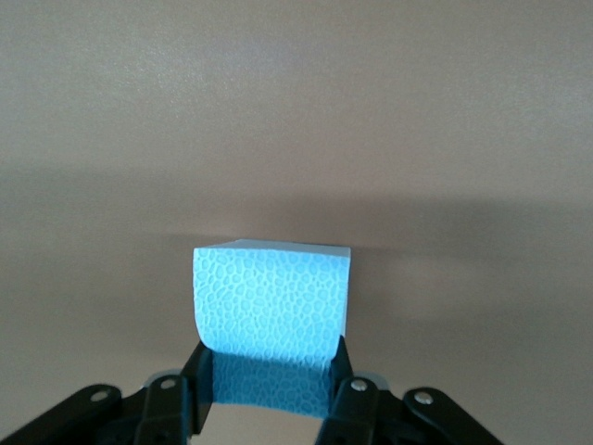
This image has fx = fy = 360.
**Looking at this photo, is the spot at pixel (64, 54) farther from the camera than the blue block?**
Yes.

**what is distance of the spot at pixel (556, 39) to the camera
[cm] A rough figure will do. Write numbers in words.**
Seventeen centimetres.

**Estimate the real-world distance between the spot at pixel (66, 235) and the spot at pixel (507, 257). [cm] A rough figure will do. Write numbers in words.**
Twenty-four centimetres.

